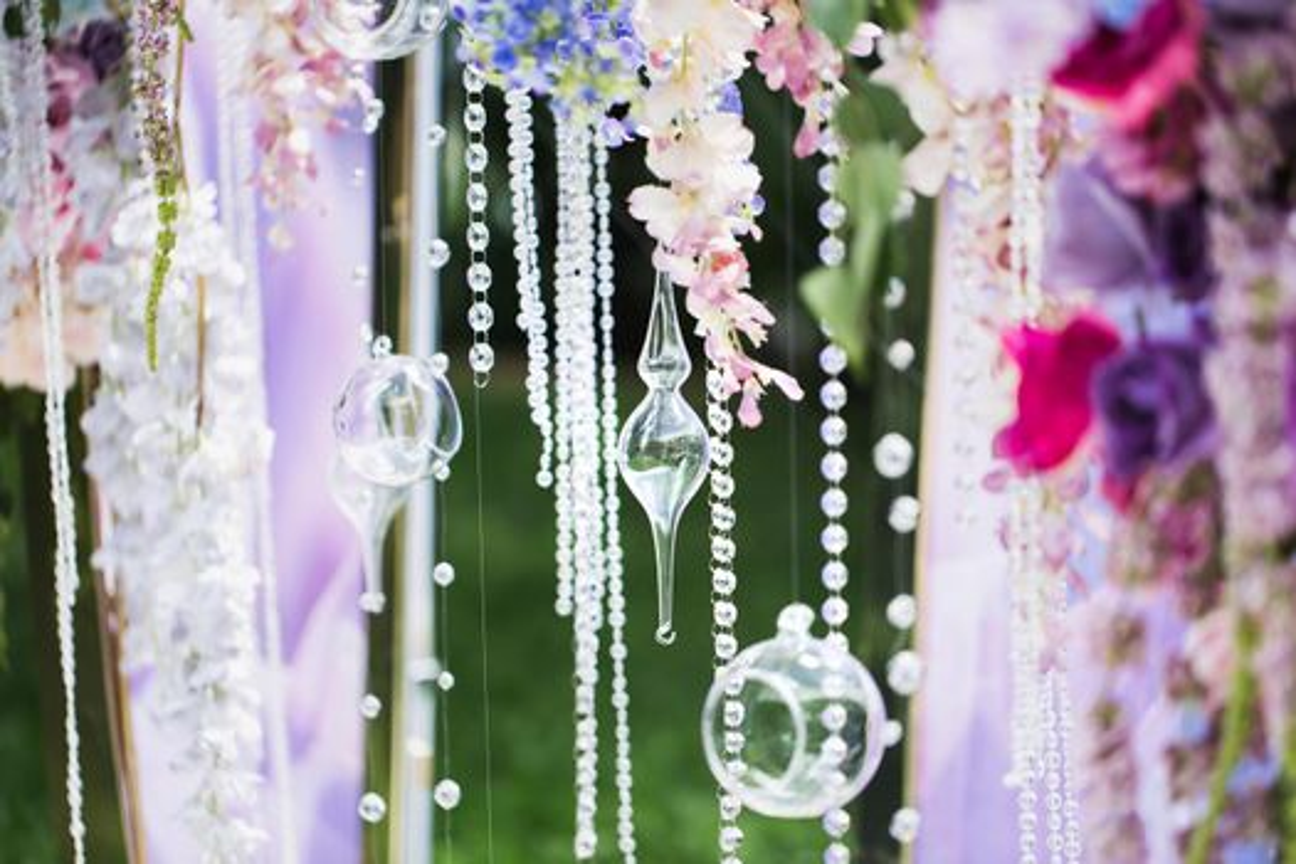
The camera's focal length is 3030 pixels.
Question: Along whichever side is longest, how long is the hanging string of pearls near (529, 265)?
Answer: 0.20 meters

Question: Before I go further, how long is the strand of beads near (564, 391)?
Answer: 0.24 meters

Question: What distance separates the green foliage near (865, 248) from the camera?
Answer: 1.47 meters

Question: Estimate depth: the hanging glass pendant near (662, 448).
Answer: 1.41 meters

